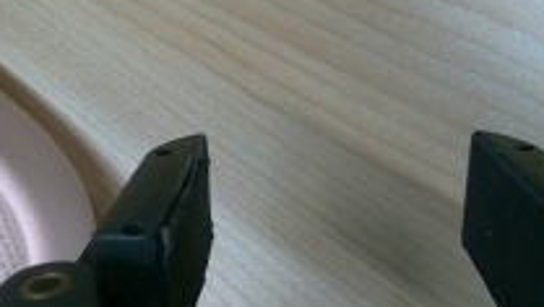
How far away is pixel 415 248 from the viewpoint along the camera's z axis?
144 millimetres

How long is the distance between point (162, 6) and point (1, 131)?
0.053 metres

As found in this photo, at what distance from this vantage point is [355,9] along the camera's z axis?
0.491 ft

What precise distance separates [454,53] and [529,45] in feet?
0.063

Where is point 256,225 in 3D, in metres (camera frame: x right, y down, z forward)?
(-0.004, 0.019, 0.151)

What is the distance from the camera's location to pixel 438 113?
0.476ft

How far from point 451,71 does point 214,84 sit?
0.207 ft

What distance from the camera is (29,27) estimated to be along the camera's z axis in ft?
0.534

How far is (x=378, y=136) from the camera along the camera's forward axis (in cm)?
14.7

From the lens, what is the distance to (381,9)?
149mm

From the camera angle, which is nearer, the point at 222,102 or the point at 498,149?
the point at 498,149

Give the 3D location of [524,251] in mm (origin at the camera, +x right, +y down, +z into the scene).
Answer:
(36, 14, 80)

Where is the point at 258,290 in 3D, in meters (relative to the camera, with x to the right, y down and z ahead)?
(-0.003, 0.036, 0.150)

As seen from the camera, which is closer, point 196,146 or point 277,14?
point 196,146

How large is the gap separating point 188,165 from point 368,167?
0.069 meters

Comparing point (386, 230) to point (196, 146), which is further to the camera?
point (386, 230)

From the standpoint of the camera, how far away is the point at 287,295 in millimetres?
149

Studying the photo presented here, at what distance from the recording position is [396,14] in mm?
148

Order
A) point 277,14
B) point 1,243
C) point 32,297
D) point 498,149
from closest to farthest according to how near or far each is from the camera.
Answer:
point 32,297 < point 498,149 < point 1,243 < point 277,14

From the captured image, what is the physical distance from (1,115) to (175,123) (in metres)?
0.044

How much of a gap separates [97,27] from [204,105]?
0.126 feet

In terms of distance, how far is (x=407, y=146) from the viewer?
14.6 cm

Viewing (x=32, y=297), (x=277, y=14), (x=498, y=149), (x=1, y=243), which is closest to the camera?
(x=32, y=297)
